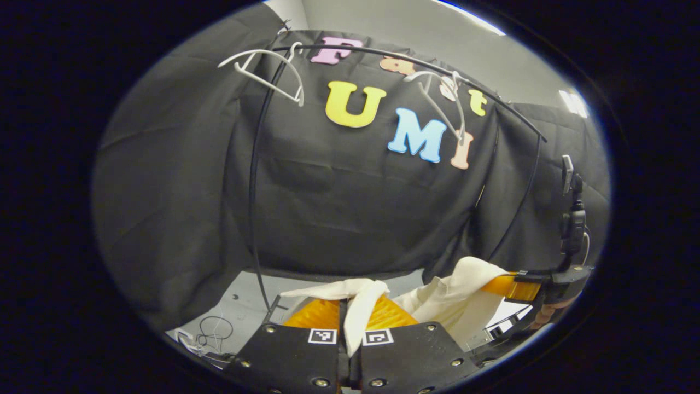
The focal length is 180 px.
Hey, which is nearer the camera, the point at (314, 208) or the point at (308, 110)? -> point at (308, 110)
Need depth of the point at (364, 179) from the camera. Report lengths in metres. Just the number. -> 0.905
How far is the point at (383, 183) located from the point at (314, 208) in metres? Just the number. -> 0.404
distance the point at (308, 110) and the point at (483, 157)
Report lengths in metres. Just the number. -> 1.083
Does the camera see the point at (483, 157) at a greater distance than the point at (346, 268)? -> No.
